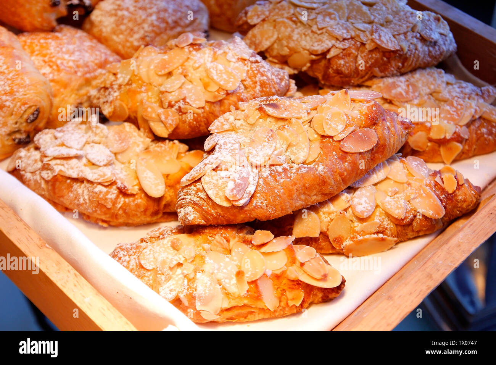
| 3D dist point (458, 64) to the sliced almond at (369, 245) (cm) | 18.3 |
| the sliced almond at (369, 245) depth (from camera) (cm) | 35.5 |
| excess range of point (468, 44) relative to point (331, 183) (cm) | 12.2 |
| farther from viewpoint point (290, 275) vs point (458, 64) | point (458, 64) |
